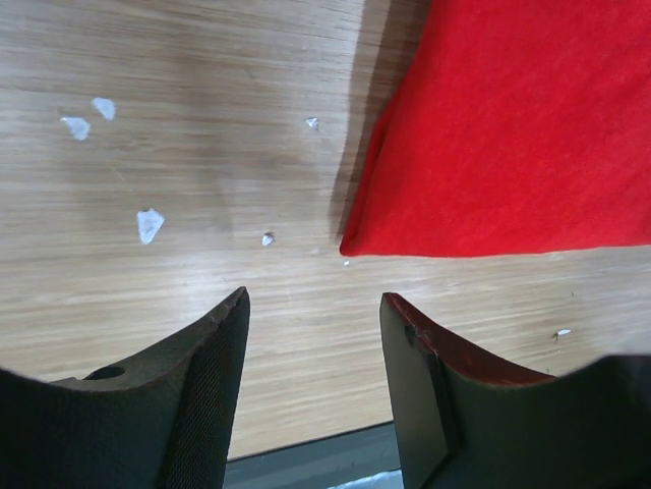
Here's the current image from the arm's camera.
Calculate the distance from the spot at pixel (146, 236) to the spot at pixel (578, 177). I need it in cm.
About 18.4 cm.
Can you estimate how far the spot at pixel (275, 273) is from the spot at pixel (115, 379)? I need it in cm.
About 12.0 cm.
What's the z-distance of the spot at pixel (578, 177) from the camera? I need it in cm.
About 17.6 cm.
